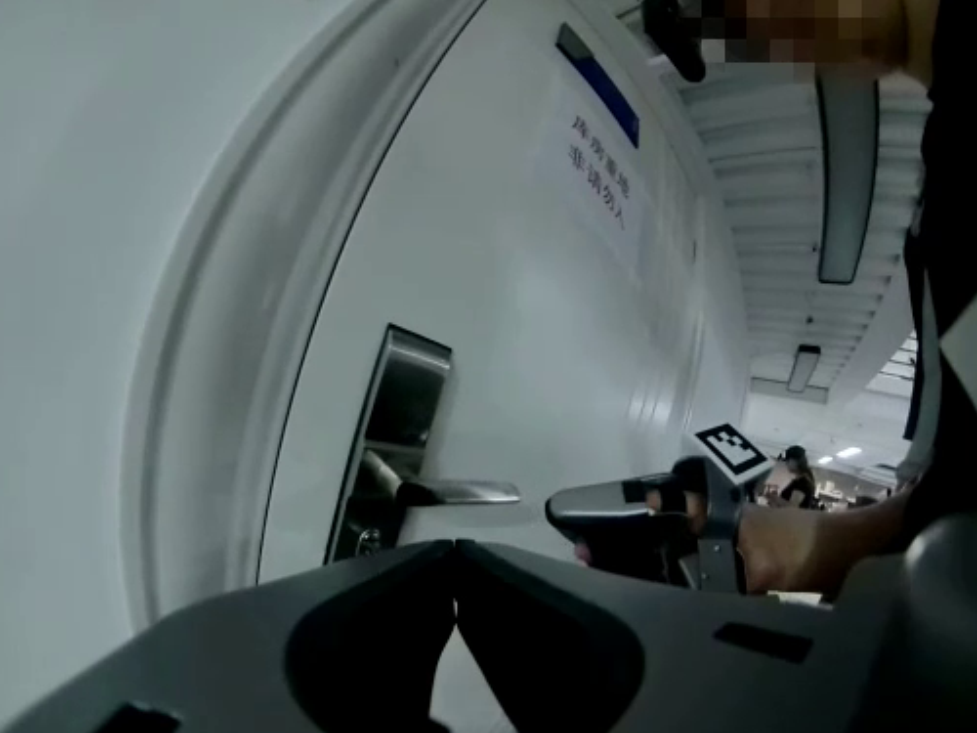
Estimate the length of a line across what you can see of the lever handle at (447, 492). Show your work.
Physical span ~ 12.2 cm
Edges: (370, 474), (497, 504)
Apparent span = sqrt((497 - 370)**2 + (504 - 474)**2) = 130 px
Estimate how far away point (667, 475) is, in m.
0.189
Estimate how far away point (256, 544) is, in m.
0.214
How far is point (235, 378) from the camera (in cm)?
18.1
